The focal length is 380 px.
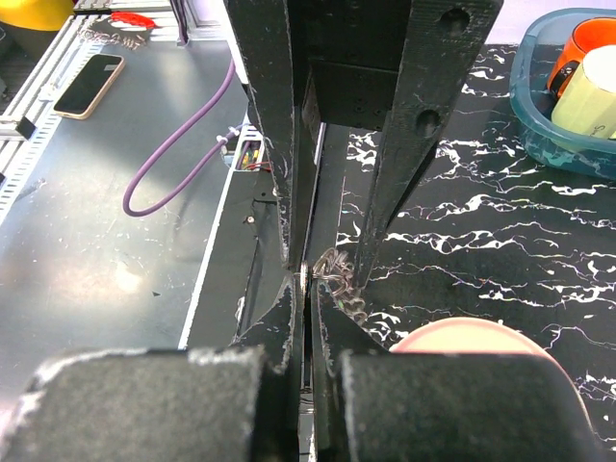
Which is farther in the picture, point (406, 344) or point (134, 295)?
point (134, 295)

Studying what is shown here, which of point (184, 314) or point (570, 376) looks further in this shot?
point (184, 314)

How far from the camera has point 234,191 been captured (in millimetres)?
541

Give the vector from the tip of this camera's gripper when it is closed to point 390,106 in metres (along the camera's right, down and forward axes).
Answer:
(0.036, -0.076, 0.017)

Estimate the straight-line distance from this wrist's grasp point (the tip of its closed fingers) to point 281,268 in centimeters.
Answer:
33.2

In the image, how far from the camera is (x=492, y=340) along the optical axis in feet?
1.327

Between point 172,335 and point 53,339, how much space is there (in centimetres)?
15.8

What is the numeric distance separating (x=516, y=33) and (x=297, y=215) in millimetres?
677

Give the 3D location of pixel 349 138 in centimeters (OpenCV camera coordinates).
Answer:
(5.7, -14.6, 56.8)

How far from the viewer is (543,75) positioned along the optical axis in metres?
0.543

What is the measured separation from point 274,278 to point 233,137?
252mm

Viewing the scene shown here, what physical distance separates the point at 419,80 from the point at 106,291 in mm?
498

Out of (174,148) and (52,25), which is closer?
(174,148)

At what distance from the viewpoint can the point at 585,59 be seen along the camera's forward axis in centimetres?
43.4

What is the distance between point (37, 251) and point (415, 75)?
60.0 cm

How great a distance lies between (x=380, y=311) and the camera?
443mm

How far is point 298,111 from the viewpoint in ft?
0.452

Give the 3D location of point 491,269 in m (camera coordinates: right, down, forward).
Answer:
(0.216, 0.041, 0.451)

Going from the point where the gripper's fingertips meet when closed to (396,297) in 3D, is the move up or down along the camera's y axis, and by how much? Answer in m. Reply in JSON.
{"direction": "down", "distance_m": 0.055}

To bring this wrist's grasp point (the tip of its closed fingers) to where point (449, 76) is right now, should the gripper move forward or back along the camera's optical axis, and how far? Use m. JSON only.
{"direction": "back", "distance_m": 0.037}

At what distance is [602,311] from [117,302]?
1.894 feet

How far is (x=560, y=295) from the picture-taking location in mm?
428

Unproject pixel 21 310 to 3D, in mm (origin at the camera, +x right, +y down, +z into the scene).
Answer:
(-384, 100, 493)

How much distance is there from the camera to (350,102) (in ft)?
0.558

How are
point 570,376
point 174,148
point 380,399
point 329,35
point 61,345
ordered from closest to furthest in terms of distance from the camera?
1. point 380,399
2. point 329,35
3. point 570,376
4. point 61,345
5. point 174,148

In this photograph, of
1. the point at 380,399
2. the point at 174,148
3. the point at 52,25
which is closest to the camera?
the point at 380,399

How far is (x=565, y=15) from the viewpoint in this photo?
0.518 metres
